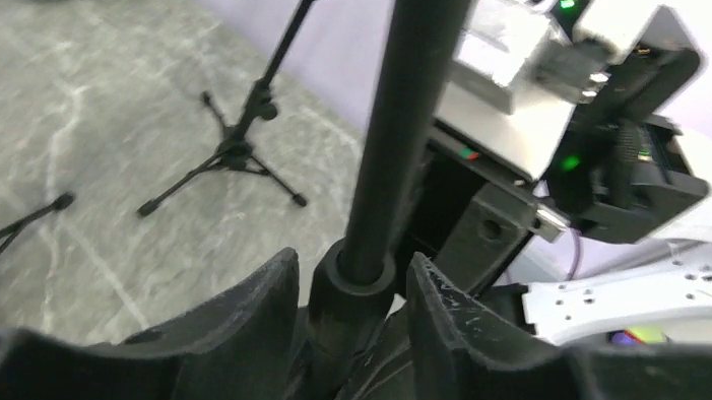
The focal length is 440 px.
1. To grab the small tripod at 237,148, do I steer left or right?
Left.
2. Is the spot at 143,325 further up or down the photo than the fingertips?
Down.
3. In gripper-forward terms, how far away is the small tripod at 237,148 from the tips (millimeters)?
279 millimetres.
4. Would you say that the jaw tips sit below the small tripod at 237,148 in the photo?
Yes.
